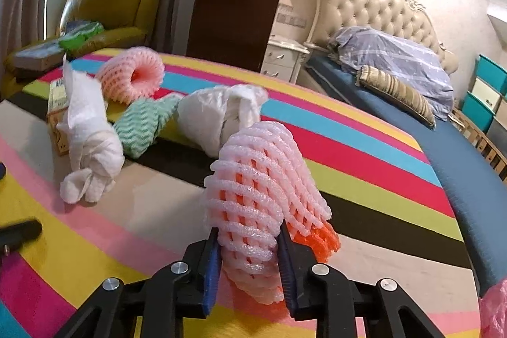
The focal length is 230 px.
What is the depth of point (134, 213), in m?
0.15
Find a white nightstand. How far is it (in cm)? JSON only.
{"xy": [284, 57], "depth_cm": 148.0}
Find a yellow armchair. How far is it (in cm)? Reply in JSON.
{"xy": [108, 13], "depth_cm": 101.0}
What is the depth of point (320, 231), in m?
0.13
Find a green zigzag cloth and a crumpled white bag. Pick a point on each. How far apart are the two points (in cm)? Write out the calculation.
Green zigzag cloth: at (141, 126), depth ~ 17.5 cm
Crumpled white bag: at (218, 115), depth ~ 18.3 cm
Difference across the image ~ 6.7 cm
Depth difference = 18.3 - 17.5 = 0.8 cm
Total distance = sqrt(difference across the image**2 + depth difference**2) = sqrt(6.7**2 + 0.8**2) = 6.7 cm
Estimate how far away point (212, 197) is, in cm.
10.0
